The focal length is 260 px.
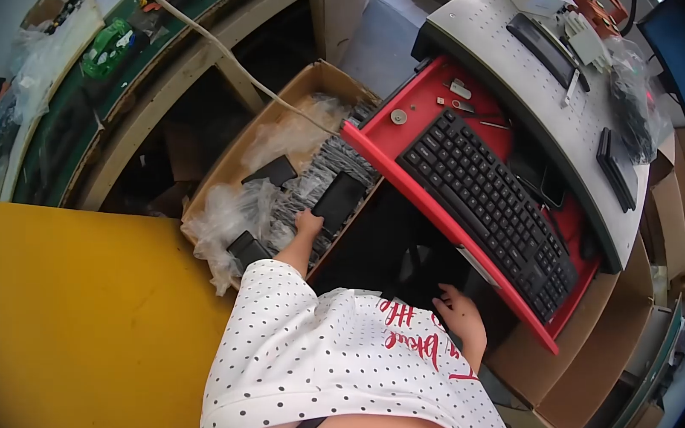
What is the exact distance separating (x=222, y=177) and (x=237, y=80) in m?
0.289

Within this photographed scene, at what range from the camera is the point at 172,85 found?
446 millimetres

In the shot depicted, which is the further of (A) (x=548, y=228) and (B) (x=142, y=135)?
(B) (x=142, y=135)

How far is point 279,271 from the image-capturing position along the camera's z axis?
12.04 inches

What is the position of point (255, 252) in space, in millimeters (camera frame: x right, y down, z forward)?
(-237, 106, 688)

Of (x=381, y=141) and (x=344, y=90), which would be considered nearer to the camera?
(x=381, y=141)

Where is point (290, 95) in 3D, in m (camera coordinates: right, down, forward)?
(-0.157, -0.366, 0.737)

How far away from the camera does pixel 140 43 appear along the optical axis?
1.054ft

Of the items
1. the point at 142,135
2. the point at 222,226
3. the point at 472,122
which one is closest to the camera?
the point at 472,122

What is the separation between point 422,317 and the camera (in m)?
0.345

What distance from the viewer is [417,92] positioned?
405 mm

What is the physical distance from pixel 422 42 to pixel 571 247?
0.492m

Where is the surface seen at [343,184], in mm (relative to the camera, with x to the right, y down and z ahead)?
(4, -81, 721)

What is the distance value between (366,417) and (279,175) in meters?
0.709

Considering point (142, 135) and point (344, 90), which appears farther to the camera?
point (344, 90)

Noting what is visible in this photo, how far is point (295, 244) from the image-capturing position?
477 millimetres

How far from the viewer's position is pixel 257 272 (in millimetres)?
300

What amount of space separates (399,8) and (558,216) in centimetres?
135.0

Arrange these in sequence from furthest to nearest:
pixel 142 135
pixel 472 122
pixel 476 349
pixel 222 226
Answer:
pixel 222 226 → pixel 142 135 → pixel 472 122 → pixel 476 349

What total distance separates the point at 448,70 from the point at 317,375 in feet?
1.636

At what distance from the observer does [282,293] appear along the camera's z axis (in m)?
0.269

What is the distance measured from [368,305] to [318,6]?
31.12 inches

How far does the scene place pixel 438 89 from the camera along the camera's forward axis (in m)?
0.401
